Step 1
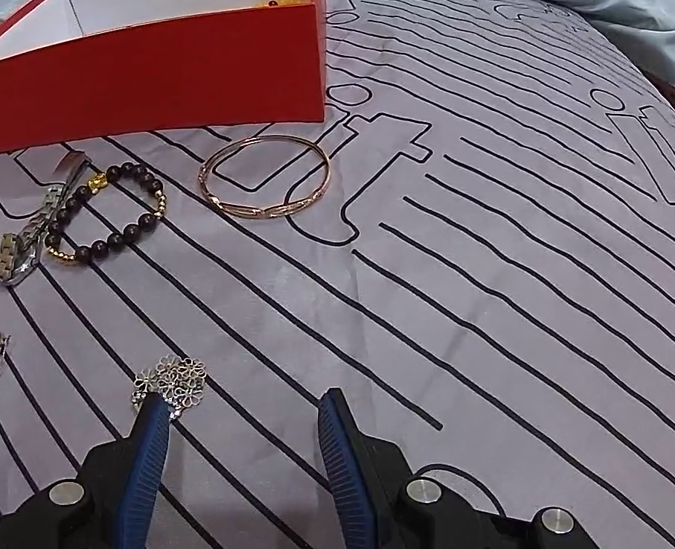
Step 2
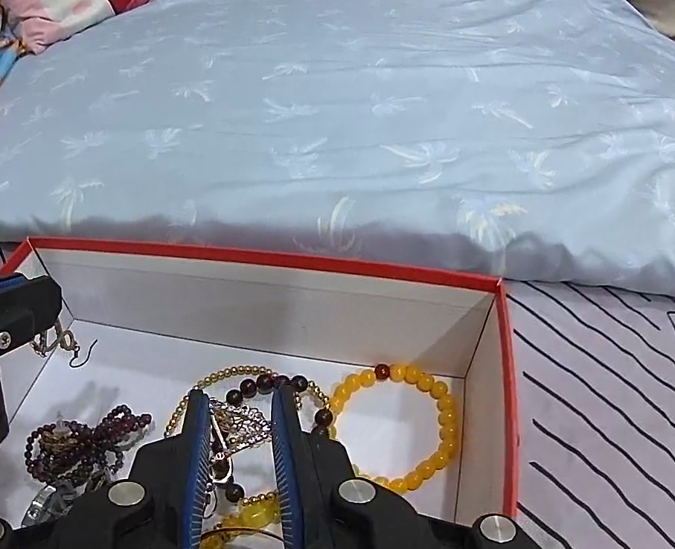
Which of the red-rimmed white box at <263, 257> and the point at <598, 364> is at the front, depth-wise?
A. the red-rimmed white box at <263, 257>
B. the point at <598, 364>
A. the red-rimmed white box at <263, 257>
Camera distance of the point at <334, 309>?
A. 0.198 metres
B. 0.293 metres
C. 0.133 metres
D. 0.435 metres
A. 0.198 metres
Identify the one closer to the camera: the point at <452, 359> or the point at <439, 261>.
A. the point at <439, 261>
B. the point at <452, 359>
B. the point at <452, 359>
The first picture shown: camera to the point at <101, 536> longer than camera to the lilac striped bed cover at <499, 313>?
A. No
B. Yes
A. No
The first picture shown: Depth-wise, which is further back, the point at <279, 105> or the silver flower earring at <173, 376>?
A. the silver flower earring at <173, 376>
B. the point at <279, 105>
B. the point at <279, 105>
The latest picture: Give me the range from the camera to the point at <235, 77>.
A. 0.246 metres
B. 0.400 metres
B. 0.400 metres
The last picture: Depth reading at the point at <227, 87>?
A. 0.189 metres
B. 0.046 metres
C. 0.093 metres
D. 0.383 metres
D. 0.383 metres
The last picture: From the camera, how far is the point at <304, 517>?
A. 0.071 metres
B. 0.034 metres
A. 0.071 metres
